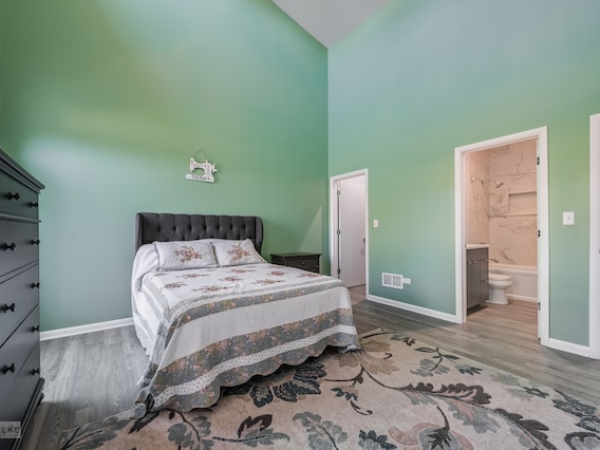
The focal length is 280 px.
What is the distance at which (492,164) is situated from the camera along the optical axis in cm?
540

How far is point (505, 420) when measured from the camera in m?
1.63

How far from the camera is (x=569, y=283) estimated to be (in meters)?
2.58

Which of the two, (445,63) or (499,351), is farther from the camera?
(445,63)

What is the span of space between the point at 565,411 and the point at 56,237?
4.39 metres

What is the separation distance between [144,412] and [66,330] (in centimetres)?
194

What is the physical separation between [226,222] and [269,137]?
5.06ft

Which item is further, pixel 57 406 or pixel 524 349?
pixel 524 349

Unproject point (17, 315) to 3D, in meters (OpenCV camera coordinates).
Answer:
(-1.35, 0.43, 1.32)

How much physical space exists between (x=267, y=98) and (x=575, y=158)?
3763 mm

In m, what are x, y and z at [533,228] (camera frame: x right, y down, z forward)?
(4.02, 0.06, 4.89)

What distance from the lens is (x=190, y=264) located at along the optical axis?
3.02m

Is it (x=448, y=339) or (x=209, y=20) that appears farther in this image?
(x=209, y=20)

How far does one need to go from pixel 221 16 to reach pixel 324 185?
2954mm

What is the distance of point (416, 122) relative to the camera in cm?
376

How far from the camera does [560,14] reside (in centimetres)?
261

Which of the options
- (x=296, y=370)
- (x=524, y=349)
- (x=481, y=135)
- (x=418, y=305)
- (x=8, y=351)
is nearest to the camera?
(x=8, y=351)

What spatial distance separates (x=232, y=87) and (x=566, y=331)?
473 cm

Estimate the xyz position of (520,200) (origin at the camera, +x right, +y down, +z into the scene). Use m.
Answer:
(3.93, -0.44, 5.07)

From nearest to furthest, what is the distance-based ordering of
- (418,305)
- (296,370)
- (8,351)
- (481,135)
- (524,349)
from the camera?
(8,351) → (296,370) → (524,349) → (481,135) → (418,305)

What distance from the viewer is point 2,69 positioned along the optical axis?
2638 mm

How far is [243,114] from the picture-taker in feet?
13.5

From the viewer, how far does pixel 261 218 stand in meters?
4.29
